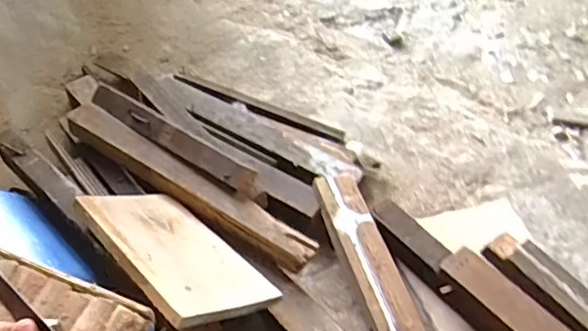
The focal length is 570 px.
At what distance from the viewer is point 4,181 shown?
3.199 feet

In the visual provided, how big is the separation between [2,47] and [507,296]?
1.106m

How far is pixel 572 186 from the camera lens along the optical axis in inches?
44.47

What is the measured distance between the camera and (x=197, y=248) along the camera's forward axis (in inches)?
31.17

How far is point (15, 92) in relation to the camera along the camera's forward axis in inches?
43.57

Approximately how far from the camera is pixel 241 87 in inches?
47.49

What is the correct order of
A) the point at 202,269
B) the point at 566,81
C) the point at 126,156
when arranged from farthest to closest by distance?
the point at 566,81 > the point at 126,156 > the point at 202,269

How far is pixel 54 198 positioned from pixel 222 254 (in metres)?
0.268

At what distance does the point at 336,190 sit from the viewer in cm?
96.7

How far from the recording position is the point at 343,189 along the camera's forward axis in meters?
0.974

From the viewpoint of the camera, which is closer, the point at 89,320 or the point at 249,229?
the point at 89,320

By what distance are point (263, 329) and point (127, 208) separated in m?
0.261

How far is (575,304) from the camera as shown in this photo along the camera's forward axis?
0.878 meters

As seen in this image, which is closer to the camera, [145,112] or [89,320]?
[89,320]

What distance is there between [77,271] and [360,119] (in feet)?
2.125

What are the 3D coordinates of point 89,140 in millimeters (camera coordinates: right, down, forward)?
(-370, -45, 978)

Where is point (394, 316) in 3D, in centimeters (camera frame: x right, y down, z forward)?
(13.1, 20.9, 84.6)

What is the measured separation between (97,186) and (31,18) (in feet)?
2.000

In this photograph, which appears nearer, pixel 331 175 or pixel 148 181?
pixel 148 181

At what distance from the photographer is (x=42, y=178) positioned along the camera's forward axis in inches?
33.02

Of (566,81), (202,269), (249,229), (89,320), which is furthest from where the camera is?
(566,81)

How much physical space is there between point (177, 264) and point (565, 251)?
25.91 inches

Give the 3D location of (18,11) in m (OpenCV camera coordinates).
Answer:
(-0.674, -0.377, 1.278)
